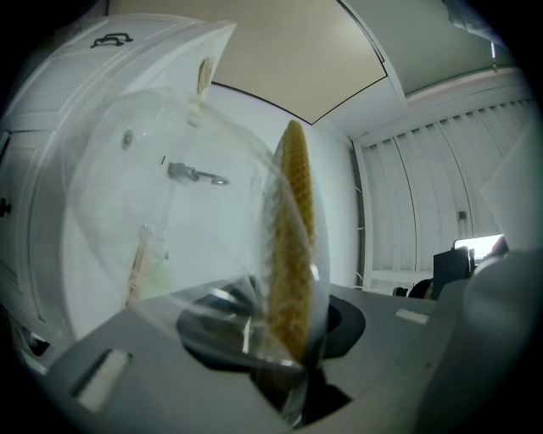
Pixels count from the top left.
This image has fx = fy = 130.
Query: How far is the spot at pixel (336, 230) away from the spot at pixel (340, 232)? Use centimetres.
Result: 9.1 cm
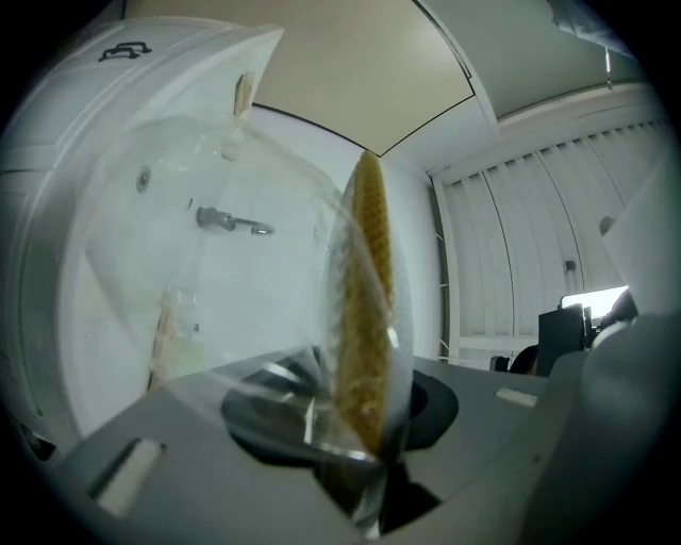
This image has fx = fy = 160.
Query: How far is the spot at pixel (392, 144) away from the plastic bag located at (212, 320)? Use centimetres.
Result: 153.7 cm
